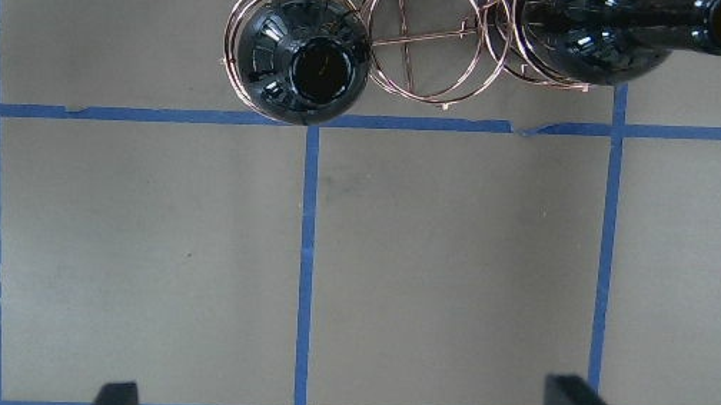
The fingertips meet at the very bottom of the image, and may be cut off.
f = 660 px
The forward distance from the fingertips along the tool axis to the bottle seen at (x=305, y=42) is 0.098 meters.
